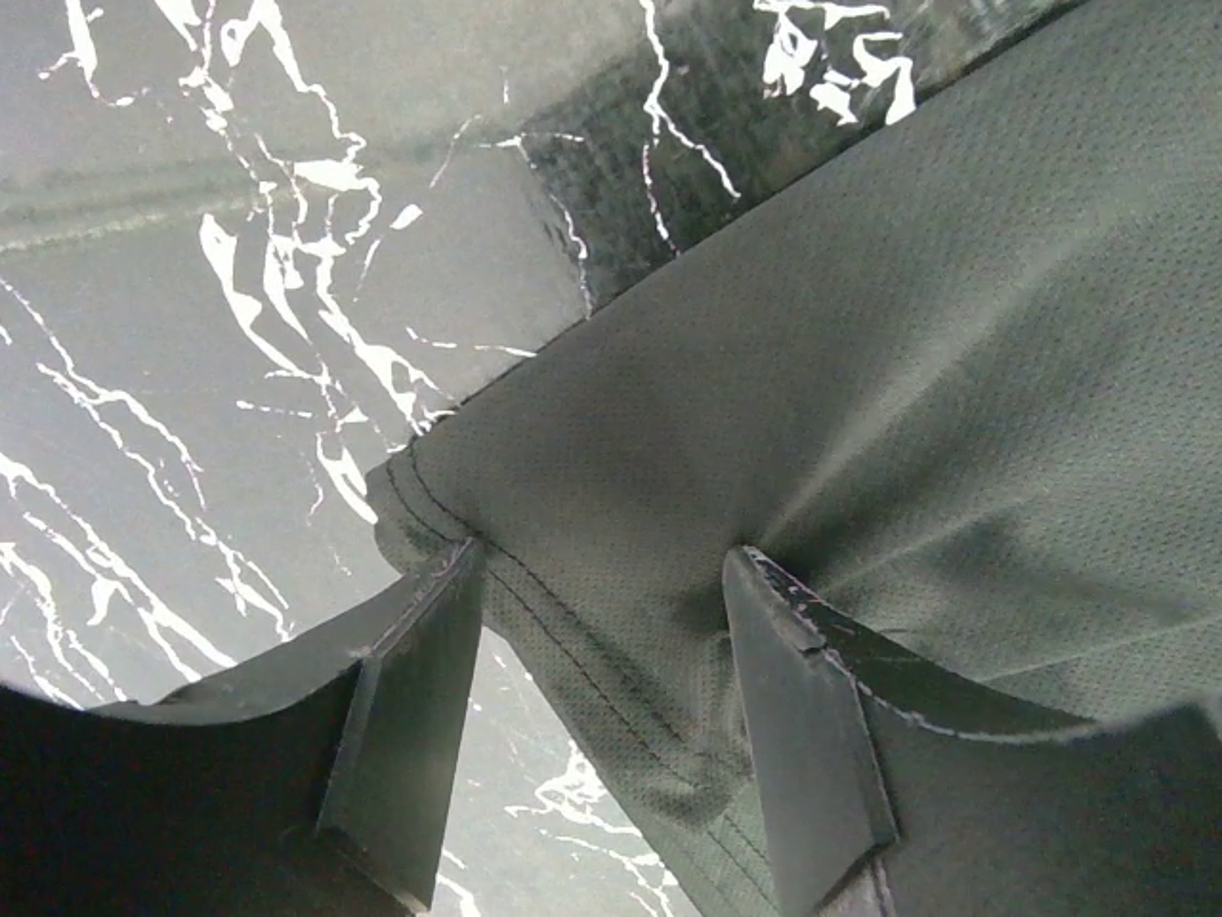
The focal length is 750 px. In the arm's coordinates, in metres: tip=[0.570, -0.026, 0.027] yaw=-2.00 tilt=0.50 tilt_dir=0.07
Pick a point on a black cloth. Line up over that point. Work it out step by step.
Black cloth: pixel (930, 381)
Spot straight below the gripper: (610, 549)
Gap right in the image ≈ 0.056 m
Gap up in the image ≈ 0.042 m
Image right, in the arm's axes = (cos(yaw), sin(yaw)) = (cos(-2.00), sin(-2.00)) = (-0.416, -0.909)
Image up, in the arm's axes = (-sin(yaw), cos(yaw)) = (0.909, -0.416)
Move = gap right * image right + gap up * image up = 0.056 * (-0.416, -0.909) + 0.042 * (0.909, -0.416) = (0.015, -0.068) m
Target = tip + move = (0.570, -0.026) + (0.015, -0.068) = (0.585, -0.094) m
Distance to move = sqrt(0.015^2 + (-0.068)^2) = 0.070 m
Lined up before moving (within 0.02 m)? 0.070 >= 0.02, so no
